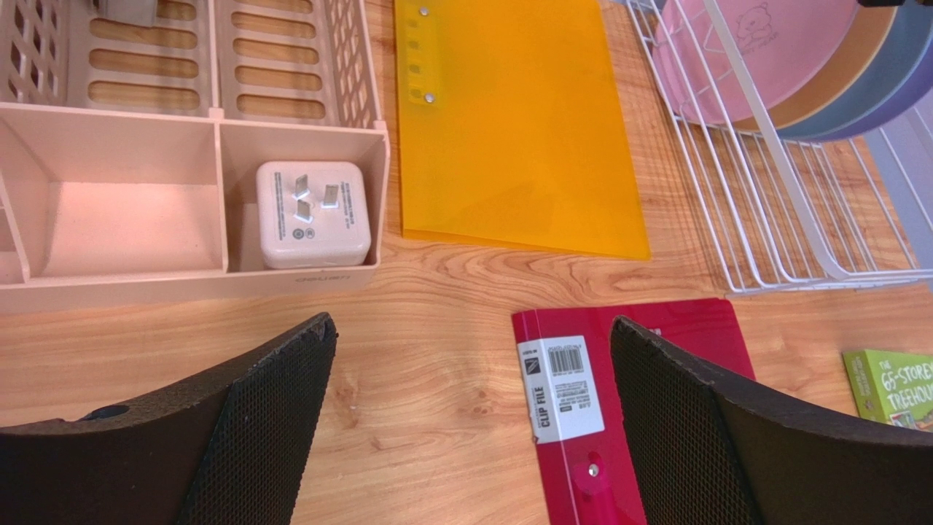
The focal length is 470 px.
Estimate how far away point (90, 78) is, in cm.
28.4
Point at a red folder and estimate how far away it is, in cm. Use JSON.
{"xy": [587, 472], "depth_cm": 32.5}
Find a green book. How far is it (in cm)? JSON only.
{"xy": [889, 374], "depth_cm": 49.0}
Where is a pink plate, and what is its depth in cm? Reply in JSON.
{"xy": [789, 31], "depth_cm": 43.1}
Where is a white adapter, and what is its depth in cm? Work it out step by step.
Position in the image: (309, 192)
Opposite edges: (259, 216), (367, 210)
Size in pixels = sqrt((367 - 259)^2 + (216 - 210)^2) = 108 px
Actual size ≈ 5.6 cm
Distance from the camera = focal length * actual size / size in pixels = 470 * 5.6 / 108 = 24.4 cm
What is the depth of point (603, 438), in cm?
34.1
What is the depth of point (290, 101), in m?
0.335
